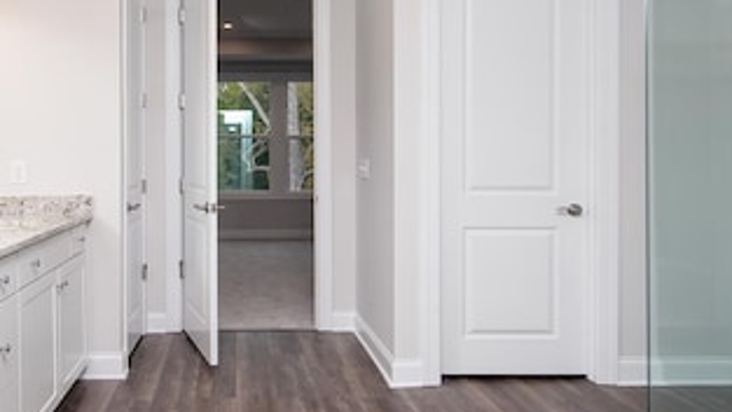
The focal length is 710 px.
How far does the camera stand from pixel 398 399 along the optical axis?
131 inches

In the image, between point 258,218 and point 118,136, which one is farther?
point 258,218

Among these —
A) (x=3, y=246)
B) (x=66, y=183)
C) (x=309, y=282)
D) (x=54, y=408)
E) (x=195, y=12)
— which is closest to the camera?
(x=3, y=246)

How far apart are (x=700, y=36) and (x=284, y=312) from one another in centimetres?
334

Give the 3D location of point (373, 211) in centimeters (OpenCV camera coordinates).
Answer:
(2, 4, 414)

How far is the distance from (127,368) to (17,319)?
55.0 inches

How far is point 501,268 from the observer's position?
371cm

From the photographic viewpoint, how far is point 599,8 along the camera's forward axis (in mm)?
3747

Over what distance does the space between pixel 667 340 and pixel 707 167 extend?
0.65 m

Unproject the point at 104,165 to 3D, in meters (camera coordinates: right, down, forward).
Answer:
(-1.31, -0.21, 3.39)

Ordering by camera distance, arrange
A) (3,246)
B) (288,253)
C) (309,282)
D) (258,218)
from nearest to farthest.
(3,246)
(309,282)
(288,253)
(258,218)

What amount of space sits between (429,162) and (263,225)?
744 centimetres

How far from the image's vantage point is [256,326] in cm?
483

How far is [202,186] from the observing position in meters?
3.86

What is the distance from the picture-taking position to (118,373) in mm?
3411

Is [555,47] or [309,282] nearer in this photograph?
[555,47]

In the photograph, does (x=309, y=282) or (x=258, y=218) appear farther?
(x=258, y=218)

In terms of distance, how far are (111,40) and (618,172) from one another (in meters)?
2.59

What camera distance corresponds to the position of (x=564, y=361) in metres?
3.78

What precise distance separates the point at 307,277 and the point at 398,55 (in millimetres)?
3935

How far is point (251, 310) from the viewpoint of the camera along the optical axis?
5.41 meters

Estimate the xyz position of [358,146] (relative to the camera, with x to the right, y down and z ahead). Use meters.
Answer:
(-0.07, -0.38, 4.57)

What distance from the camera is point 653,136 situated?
9.36 ft
